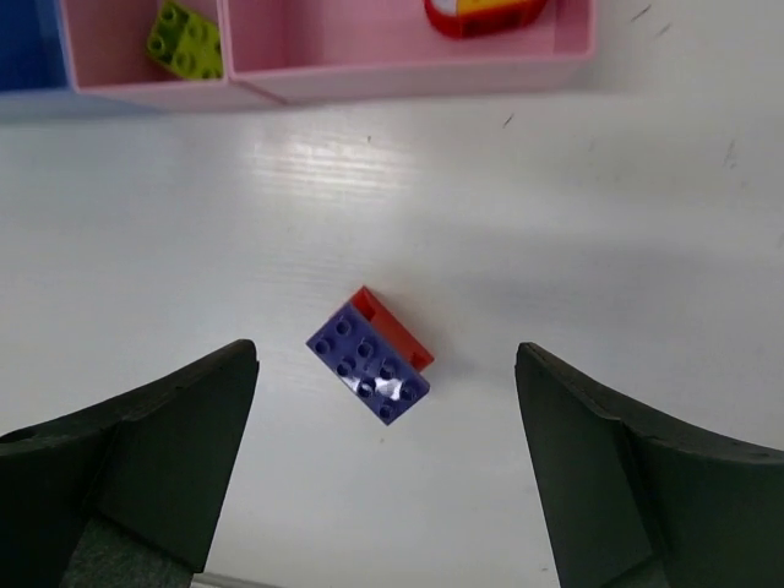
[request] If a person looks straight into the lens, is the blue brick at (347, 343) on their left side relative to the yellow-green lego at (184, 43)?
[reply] yes
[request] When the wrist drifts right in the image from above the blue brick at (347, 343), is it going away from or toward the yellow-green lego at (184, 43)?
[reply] away from
